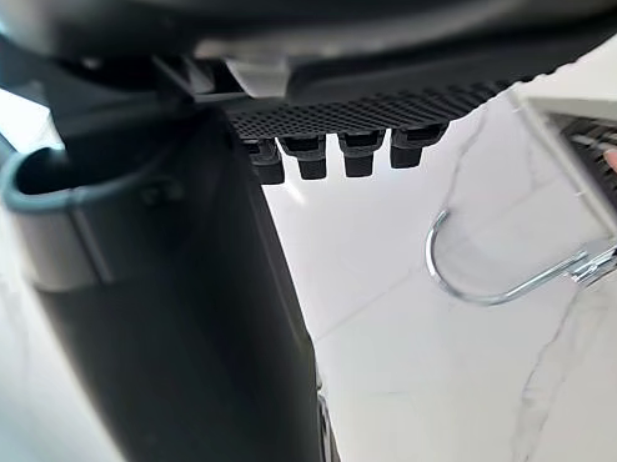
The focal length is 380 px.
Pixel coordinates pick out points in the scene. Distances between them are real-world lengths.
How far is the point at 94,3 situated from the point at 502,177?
744mm

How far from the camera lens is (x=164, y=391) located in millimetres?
54

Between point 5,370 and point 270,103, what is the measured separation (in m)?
1.103

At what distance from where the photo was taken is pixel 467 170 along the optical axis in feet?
2.272

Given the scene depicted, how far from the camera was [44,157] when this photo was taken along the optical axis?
5.3 cm

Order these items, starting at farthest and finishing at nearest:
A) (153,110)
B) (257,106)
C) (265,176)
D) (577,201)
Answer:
(577,201), (265,176), (257,106), (153,110)

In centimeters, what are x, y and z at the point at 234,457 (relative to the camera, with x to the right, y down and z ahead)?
(-1.2, 3.7, 6.1)

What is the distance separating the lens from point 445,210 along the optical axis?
71.6 centimetres

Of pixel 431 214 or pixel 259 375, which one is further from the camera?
pixel 431 214

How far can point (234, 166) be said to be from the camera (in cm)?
6.2

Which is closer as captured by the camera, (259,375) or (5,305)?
(259,375)

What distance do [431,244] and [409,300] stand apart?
0.445ft

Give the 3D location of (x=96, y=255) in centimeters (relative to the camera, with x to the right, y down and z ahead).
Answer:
(-2.6, 0.3, 4.8)

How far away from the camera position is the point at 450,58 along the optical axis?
0.060 meters

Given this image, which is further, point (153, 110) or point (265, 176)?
point (265, 176)

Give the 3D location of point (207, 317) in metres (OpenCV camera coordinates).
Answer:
(-0.014, 0.012, 0.054)

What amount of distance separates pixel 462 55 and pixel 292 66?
2.8 cm

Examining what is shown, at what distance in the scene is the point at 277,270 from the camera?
0.067 meters

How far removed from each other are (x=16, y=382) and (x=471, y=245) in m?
1.041

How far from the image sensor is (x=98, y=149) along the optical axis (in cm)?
5.1

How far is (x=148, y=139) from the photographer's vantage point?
5.3 centimetres

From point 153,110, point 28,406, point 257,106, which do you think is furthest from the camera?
point 28,406

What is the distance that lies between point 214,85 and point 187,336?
43 millimetres
